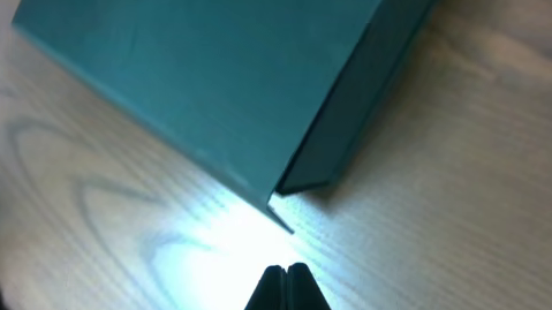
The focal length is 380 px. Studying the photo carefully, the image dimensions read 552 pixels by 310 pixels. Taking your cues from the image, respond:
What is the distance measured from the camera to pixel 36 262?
1.211 ft

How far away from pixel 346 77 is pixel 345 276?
0.459ft

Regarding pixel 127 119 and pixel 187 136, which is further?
pixel 127 119

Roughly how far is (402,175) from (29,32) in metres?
0.248

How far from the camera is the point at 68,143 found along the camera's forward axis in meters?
0.349

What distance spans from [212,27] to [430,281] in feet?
0.614

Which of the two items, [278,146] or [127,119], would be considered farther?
[127,119]

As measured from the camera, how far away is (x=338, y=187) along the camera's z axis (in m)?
0.243

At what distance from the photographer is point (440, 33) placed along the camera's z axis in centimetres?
21.8

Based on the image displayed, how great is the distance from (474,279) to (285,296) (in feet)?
0.588

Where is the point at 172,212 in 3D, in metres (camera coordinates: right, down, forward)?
(-0.082, 0.046, 0.299)

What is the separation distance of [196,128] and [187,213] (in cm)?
13.3

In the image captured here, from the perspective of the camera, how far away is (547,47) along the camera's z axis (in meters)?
0.196

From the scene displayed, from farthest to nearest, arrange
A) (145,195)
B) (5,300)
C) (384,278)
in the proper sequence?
(5,300) > (145,195) > (384,278)

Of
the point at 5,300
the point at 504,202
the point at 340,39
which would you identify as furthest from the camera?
the point at 5,300

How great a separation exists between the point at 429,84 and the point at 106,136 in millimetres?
264

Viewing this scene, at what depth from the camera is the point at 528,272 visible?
199 millimetres

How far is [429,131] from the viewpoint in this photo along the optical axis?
0.724 ft

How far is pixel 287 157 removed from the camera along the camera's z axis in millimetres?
158

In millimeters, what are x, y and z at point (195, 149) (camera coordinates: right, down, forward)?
(-38, -3, 178)

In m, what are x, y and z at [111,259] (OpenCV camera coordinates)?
(-0.144, 0.092, 0.327)

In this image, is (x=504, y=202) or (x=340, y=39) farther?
(x=504, y=202)

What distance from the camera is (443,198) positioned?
217 millimetres
